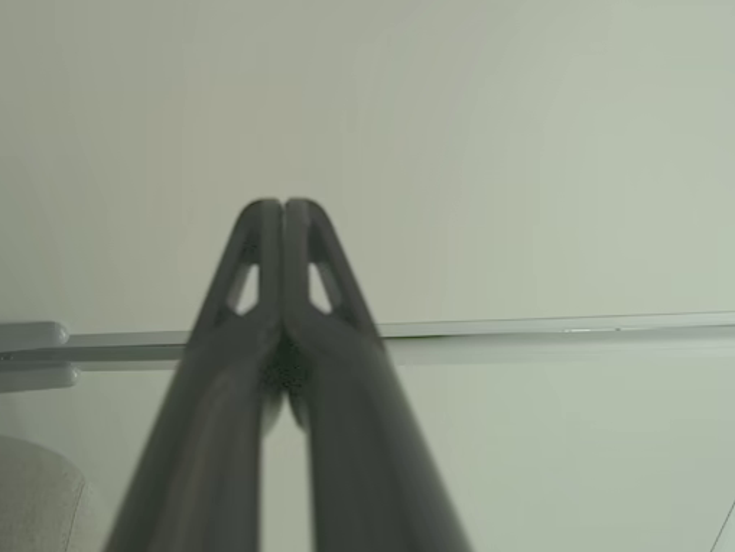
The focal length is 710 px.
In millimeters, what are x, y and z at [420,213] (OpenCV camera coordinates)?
(60, -73, 810)

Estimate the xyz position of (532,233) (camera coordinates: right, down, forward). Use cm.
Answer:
(19.0, -5.2, 84.4)

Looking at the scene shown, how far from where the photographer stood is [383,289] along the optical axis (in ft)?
2.868

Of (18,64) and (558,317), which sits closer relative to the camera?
(18,64)

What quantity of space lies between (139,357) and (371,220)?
1.183ft

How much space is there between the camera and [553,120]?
29.39 inches

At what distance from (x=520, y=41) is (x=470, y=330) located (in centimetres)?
39.0

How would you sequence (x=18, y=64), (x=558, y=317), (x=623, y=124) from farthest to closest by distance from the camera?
(x=558, y=317) → (x=623, y=124) → (x=18, y=64)

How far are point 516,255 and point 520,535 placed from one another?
23.12 inches

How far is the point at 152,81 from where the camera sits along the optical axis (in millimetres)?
673

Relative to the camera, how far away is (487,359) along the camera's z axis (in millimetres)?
969

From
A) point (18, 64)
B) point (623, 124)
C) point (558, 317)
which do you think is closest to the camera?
point (18, 64)

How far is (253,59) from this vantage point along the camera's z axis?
669 millimetres

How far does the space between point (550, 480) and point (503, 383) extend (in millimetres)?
238

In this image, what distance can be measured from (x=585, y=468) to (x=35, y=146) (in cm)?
90.1

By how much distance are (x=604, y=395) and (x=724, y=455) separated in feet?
0.839

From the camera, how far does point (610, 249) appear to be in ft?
2.851

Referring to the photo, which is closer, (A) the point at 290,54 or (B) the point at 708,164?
(A) the point at 290,54

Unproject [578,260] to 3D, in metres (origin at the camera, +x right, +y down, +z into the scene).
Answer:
(0.251, -0.021, 0.877)

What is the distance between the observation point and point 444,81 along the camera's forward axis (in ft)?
2.312

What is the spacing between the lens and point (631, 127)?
763 millimetres

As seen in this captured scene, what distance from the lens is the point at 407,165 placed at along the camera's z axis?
2.514 feet
